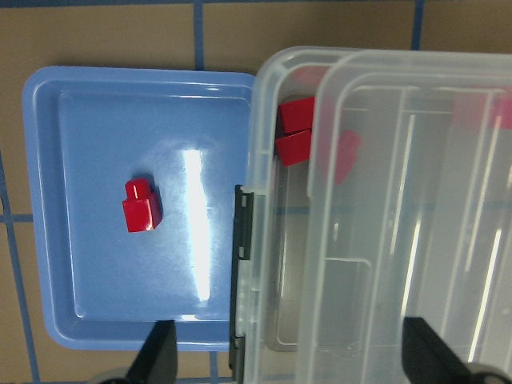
### Moving sideways, through which edge could the red block at 142,215 leave the frame after the shorter trip: right or left?
left

### Ranked by vertical place in the image, with rank 1 nearest the top edge, which of the red block at 142,215 or the lid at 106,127 has the higher-numbered rank?
the red block

### Someone directly in front of the camera, looking back at it, wants to face the red block at 142,215. Should they turn right or left?
right

